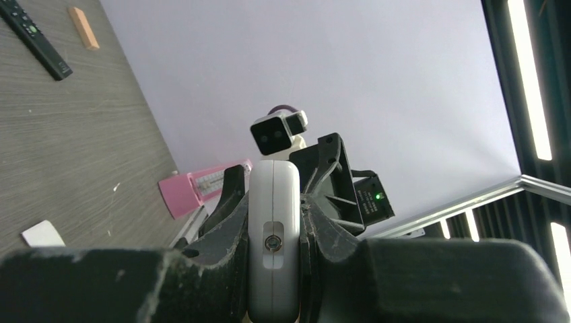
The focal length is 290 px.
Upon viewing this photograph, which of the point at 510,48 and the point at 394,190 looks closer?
the point at 394,190

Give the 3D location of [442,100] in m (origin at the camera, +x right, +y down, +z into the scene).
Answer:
(0.442, -0.173, 0.813)

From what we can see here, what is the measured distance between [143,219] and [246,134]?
36.1 centimetres

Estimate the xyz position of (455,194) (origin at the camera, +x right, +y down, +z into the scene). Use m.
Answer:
(0.512, 0.098, 0.870)

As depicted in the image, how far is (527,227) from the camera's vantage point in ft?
8.383

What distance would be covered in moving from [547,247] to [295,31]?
2.932 metres

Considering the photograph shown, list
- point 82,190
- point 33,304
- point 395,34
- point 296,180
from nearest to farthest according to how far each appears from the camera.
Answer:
1. point 33,304
2. point 296,180
3. point 82,190
4. point 395,34

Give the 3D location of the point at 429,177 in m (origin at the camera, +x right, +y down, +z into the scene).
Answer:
(0.427, 0.045, 0.855)

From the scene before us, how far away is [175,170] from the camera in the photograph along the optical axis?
75.0 centimetres

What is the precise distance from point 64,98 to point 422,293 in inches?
22.05

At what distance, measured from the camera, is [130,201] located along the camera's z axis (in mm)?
518

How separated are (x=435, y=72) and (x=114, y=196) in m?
0.827

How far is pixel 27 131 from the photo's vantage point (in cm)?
36.0

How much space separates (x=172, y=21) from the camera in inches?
28.99

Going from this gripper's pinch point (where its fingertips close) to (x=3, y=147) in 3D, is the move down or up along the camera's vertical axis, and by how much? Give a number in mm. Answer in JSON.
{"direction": "up", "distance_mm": 35}

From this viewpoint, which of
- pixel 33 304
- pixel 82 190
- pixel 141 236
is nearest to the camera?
pixel 33 304

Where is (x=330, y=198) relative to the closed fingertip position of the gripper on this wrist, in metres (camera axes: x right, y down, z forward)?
(0.040, 0.011, 0.089)

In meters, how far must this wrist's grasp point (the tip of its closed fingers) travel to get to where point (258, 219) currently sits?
0.061

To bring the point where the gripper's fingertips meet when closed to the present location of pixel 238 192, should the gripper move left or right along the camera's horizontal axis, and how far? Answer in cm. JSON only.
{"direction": "left", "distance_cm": 4.5}

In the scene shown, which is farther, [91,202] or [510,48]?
[510,48]

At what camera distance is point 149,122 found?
0.711 meters

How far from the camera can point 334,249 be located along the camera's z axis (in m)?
0.074

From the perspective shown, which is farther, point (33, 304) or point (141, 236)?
point (141, 236)

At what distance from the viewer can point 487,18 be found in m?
2.098

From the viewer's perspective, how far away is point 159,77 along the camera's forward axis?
0.759 metres

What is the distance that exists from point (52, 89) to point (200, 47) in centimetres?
39.8

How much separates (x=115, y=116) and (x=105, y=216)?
0.743ft
